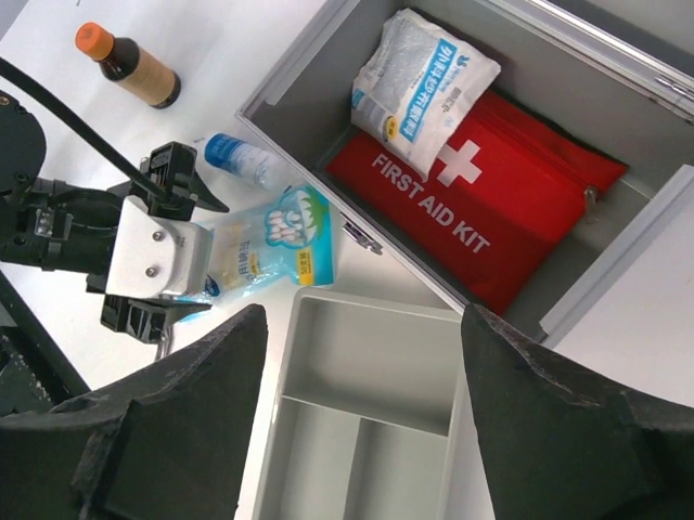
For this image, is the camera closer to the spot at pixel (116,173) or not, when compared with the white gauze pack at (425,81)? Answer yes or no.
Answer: No.
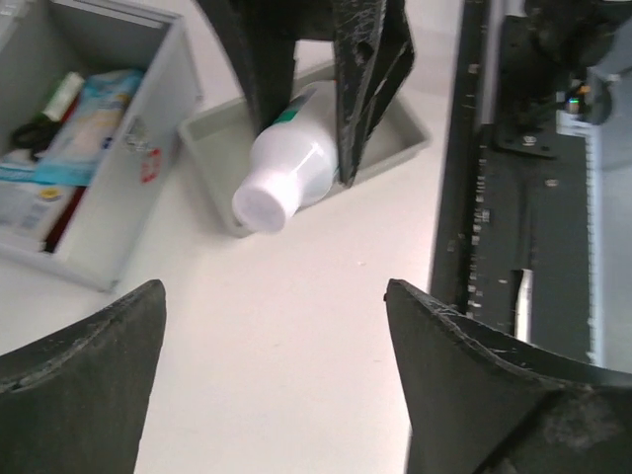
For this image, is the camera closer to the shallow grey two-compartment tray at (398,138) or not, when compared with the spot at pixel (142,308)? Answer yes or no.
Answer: No.
